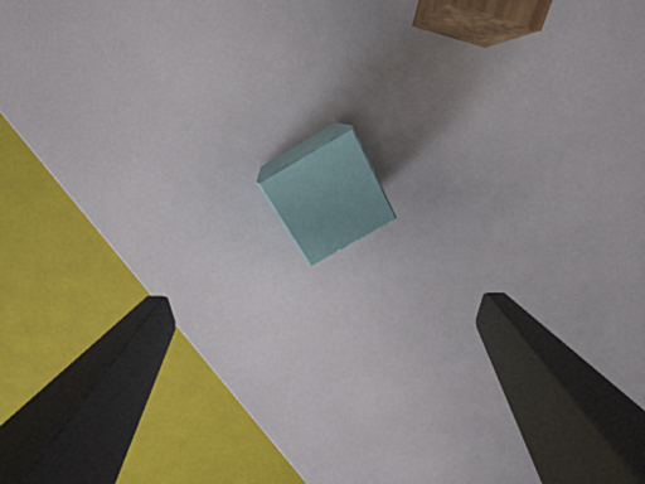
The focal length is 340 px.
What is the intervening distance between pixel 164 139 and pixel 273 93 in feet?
0.197

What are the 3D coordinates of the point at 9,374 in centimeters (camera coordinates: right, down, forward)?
(-92.5, 39.3, 101.6)

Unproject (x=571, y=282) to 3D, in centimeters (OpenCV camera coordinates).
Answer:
(17.2, 2.8, 23.8)

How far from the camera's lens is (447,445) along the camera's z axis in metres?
0.281

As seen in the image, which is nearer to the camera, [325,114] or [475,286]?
[325,114]

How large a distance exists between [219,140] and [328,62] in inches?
2.65

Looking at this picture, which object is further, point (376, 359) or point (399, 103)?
point (376, 359)

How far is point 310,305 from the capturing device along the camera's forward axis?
219 mm

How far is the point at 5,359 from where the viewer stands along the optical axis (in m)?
0.997

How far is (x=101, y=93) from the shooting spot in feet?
0.539

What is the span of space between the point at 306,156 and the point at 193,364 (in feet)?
3.621

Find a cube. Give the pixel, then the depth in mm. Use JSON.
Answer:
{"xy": [325, 193], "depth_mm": 147}

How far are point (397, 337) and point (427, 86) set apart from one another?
15.7 centimetres

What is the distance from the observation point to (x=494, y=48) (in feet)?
0.584

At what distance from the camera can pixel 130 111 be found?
0.168 m

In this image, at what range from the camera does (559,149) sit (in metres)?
0.202

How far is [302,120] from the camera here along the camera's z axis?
17.9cm
